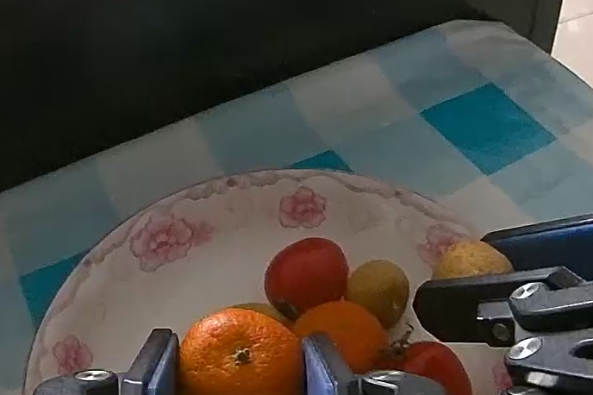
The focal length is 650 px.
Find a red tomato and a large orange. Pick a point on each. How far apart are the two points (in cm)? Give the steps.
Red tomato: pixel (308, 275), depth ~ 22.8 cm
Large orange: pixel (240, 376), depth ~ 13.1 cm
Difference in the image plane ~ 2.5 cm
Depth difference = 22.8 - 13.1 = 9.7 cm
Total distance = sqrt(difference in the image plane**2 + depth difference**2) = sqrt(2.5**2 + 9.7**2) = 10.0 cm
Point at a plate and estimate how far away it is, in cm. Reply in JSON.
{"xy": [193, 255], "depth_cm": 25.6}
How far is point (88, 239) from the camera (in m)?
0.286
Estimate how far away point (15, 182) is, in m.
0.302
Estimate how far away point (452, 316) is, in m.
0.156
